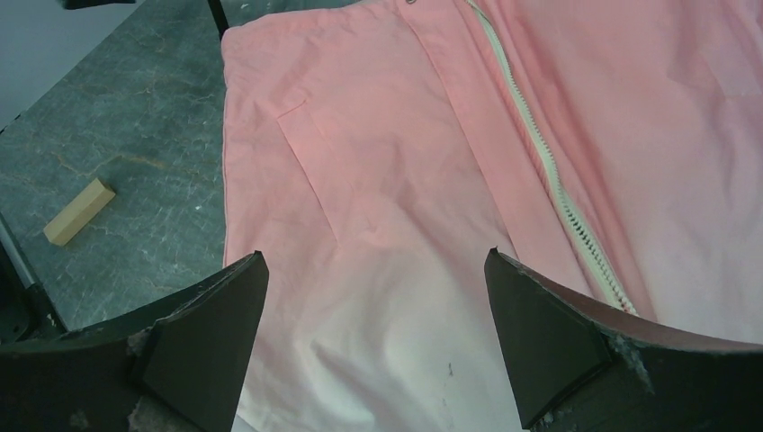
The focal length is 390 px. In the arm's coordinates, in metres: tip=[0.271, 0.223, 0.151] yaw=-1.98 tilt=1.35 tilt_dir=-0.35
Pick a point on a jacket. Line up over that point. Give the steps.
Jacket: at (378, 180)
Going straight down, the gripper lands at: (423, 322)
Error right in the image ≈ -0.033 m
Error up in the image ≈ 0.118 m
Image right, in the arm's axes = (cos(yaw), sin(yaw)) = (cos(-1.98), sin(-1.98)) = (-0.398, -0.917)
Image up, in the arm's axes = (-sin(yaw), cos(yaw)) = (0.917, -0.398)
Move = error right × image right + error up × image up = -0.033 × (-0.398, -0.917) + 0.118 × (0.917, -0.398) = (0.121, -0.017) m
Goal = tip + move = (0.271, 0.223) + (0.121, -0.017) = (0.392, 0.206) m
Length of the move = √(0.121² + (-0.017)²) = 0.122 m
Lined up already (within 0.02 m)? 0.122 ≥ 0.02, so no
